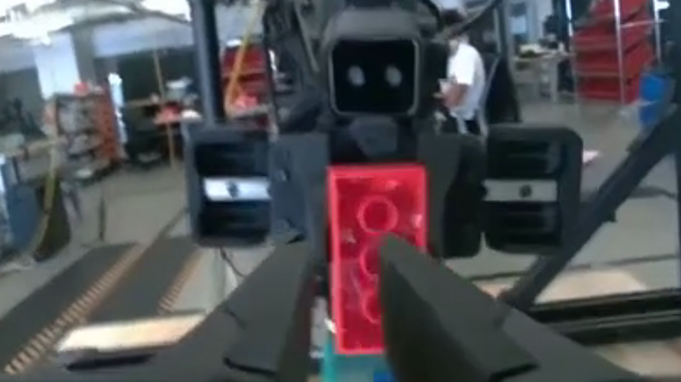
pixel (2, 204) depth - 3.8 m
pixel (178, 218) camera distance - 4.4 m
pixel (205, 274) camera distance - 3.2 m
